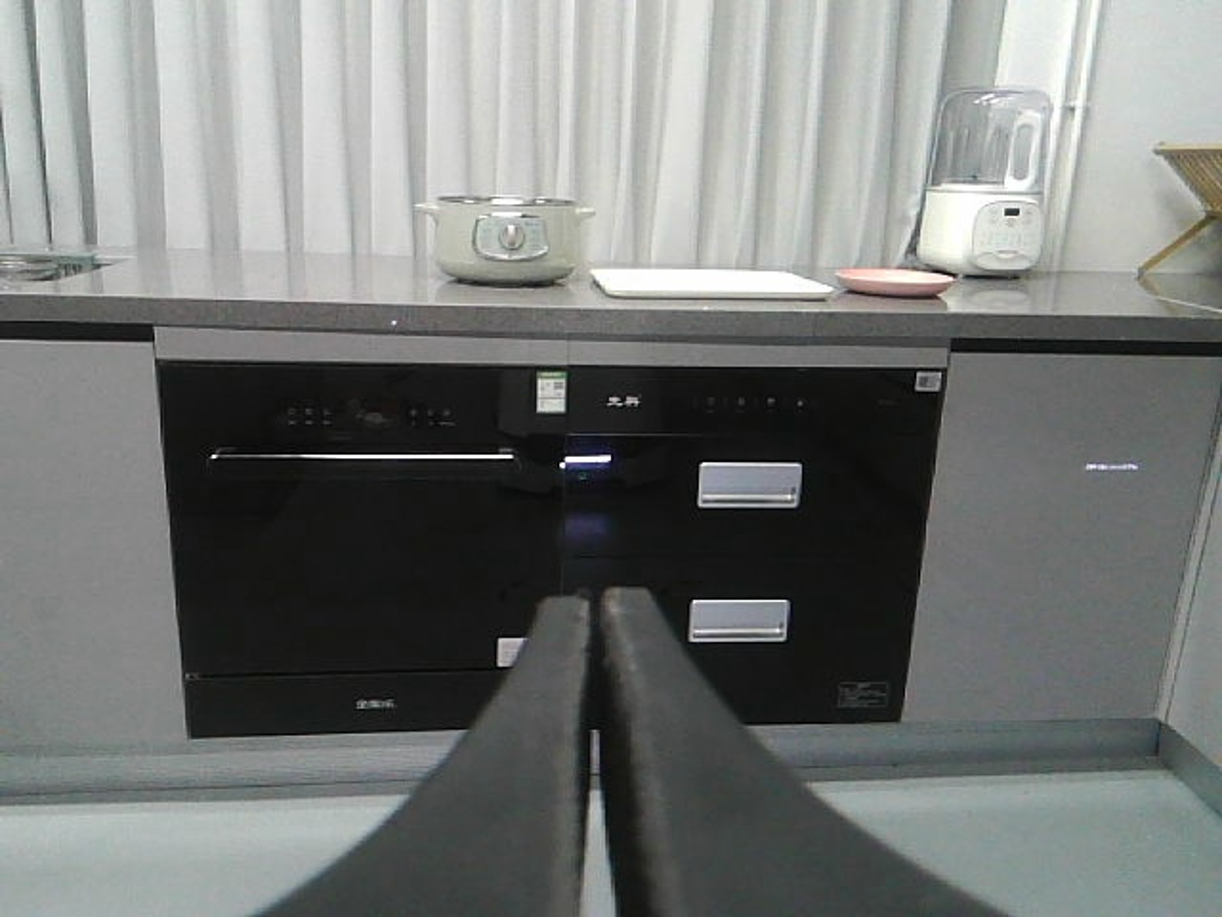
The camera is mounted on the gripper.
What's the minimum gripper opening that fits around the white blender at pixel <982, 220>?
0.2 metres

Which is the closer of the two, the pot at pixel <493, 239> or the white blender at pixel <982, 220>?
The pot

Tell me how long the white blender at pixel <982, 220> is, end to end.
0.4 metres

Determine the distance from the white blender at pixel <982, 220> to the pot at pixel <493, 239>.
0.9 metres

